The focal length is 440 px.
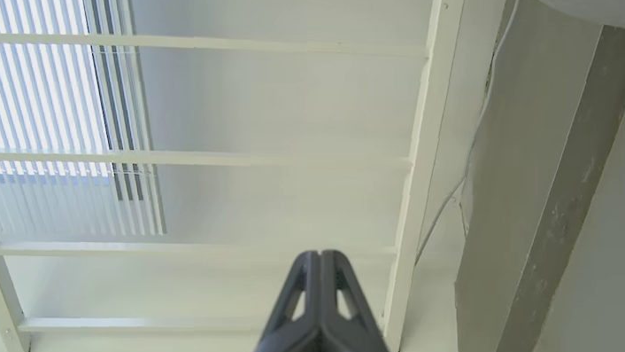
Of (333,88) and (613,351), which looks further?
(333,88)

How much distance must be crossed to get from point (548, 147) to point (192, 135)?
738mm

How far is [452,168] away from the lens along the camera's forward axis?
1044mm

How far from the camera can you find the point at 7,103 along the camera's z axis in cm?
81.6

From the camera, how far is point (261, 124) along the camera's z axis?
1.030m

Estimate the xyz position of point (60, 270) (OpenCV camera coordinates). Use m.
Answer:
(-0.604, 0.226, 1.002)

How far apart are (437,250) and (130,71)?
2.618 feet

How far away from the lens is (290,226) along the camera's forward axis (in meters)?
1.065

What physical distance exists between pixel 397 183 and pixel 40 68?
787 millimetres

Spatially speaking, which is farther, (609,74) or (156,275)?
(156,275)

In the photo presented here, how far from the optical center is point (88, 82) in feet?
2.666

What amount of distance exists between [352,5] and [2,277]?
3.095 ft

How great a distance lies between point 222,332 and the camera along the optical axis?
0.972 metres

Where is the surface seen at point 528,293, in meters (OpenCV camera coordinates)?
(0.388, 0.211, 0.756)

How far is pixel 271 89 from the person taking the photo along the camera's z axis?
1.005 m

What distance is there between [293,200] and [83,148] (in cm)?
47.5

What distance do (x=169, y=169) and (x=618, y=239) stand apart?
2.992 ft

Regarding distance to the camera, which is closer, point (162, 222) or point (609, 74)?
point (609, 74)

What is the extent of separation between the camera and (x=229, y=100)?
1008mm

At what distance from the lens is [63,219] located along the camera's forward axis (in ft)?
3.336

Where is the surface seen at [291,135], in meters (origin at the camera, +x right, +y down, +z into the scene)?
(-0.048, -0.094, 1.043)
